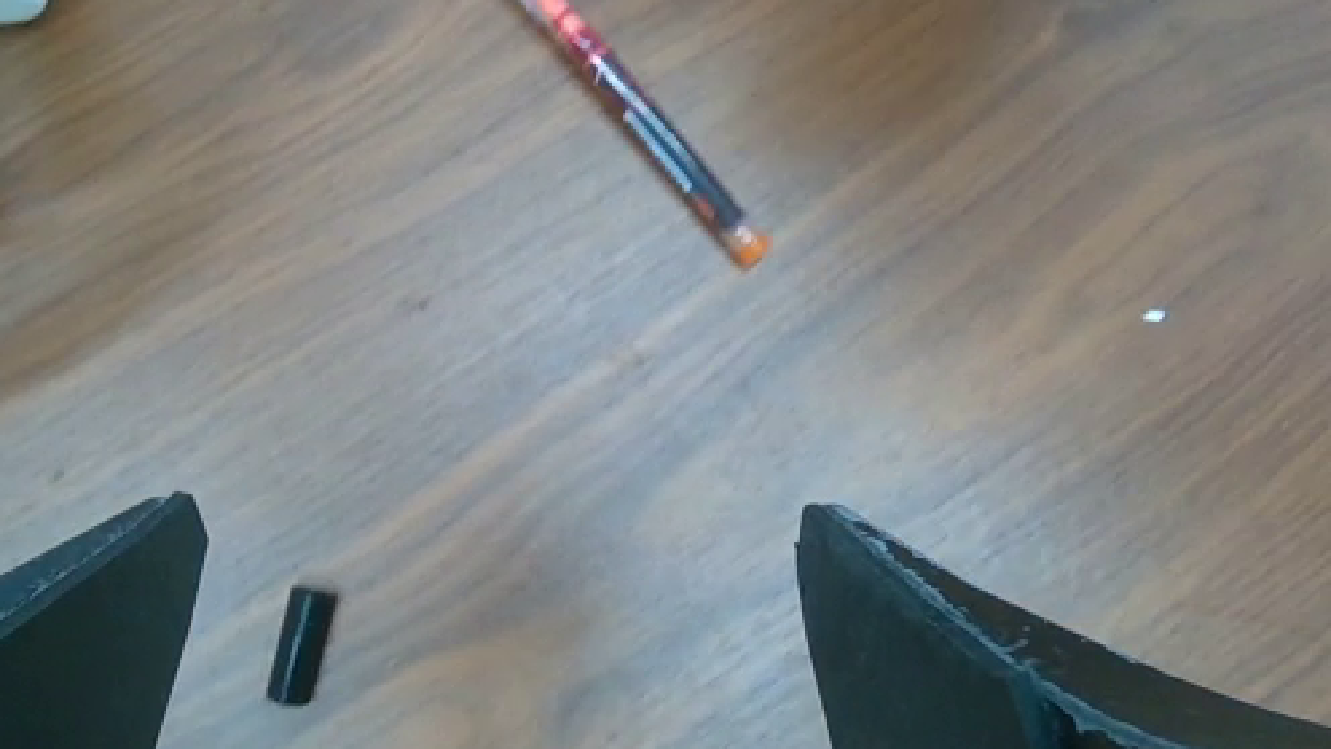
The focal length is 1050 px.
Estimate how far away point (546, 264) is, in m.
0.31
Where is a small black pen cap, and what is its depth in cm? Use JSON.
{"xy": [301, 645], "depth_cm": 28.2}
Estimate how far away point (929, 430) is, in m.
0.31
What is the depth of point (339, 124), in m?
0.31
